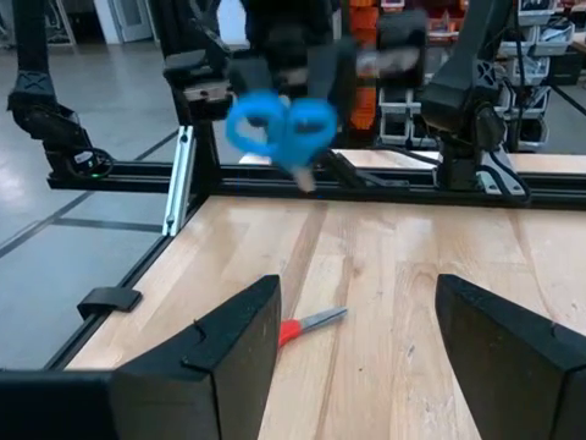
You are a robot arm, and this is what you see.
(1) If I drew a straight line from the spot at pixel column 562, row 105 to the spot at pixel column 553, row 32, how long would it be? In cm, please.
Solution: 198.5 centimeters
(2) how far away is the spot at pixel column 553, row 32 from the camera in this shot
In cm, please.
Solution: 170.0 centimeters
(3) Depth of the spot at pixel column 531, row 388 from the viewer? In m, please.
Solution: 0.063 meters
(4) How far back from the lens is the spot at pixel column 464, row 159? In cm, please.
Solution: 50.2 centimeters
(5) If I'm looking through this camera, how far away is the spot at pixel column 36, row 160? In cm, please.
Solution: 324.8 centimeters
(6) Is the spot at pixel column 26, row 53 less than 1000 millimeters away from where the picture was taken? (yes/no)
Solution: Yes
